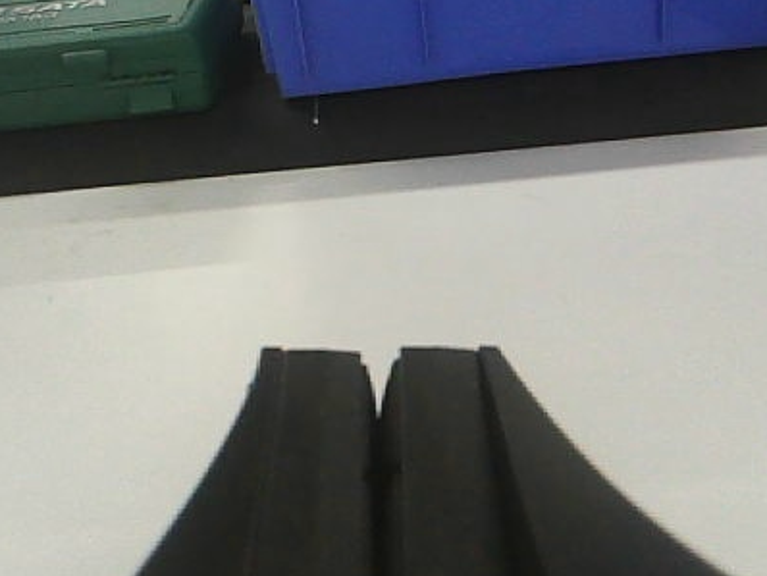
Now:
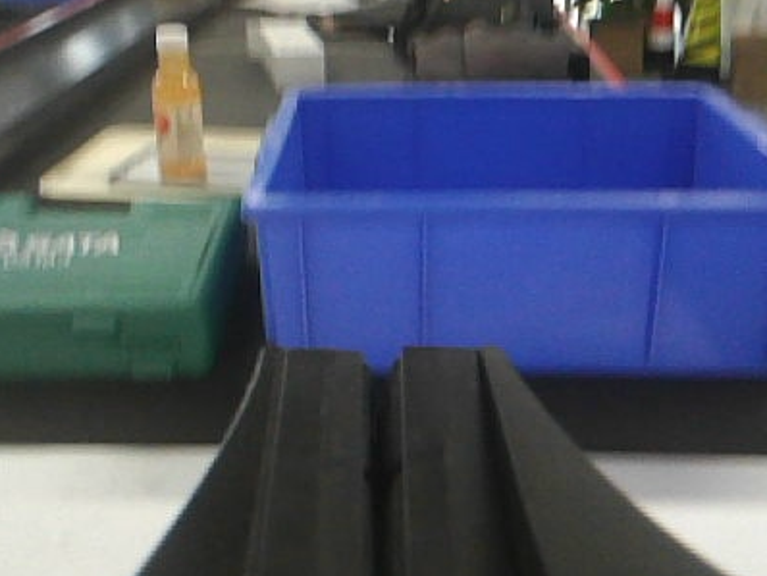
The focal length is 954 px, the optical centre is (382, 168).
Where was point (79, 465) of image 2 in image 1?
[86, 193]
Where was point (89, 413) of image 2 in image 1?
[91, 149]
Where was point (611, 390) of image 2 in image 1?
[626, 72]
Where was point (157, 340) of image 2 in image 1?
[151, 68]
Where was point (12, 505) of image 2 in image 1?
[20, 226]
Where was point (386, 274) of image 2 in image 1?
out of view
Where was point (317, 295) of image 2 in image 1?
[309, 0]
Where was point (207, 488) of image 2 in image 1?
on the gripper
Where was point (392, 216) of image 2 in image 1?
out of view
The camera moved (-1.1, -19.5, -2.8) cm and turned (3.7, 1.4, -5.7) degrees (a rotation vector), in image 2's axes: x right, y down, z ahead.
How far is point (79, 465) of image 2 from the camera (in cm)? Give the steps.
Same point in image 1: (86, 193)
Lens distortion: small
Without the rotation = (86, 193) rotated by (-3.7, -1.4, 5.7) degrees = (55, 224)
Parallax in y = 224 - 465 = -241 px
Pixels from centre = 224 - 168 = 56 px
Depth = (focal length * move down - pixels from centre * move ahead) / parallax = (954 * (-19.5) - 56 * (-2.8)) / (-241) = (-18603 - (-156.8)) / (-241) = -18446.2 / (-241) = 76.5 cm
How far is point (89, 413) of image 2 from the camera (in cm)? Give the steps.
Same point in image 1: (91, 149)
Lens distortion: small
Without the rotation = (91, 149) rotated by (-3.7, -1.4, 5.7) degrees = (66, 180)
Parallax in y = 180 - 413 = -233 px
Pixels from centre = 180 - 168 = 12 px
Depth = (focal length * move down - pixels from centre * move ahead) / parallax = (954 * (-19.5) - 12 * (-2.8)) / (-233) = (-18603 - (-33.6)) / (-233) = -18569.4 / (-233) = 79.7 cm
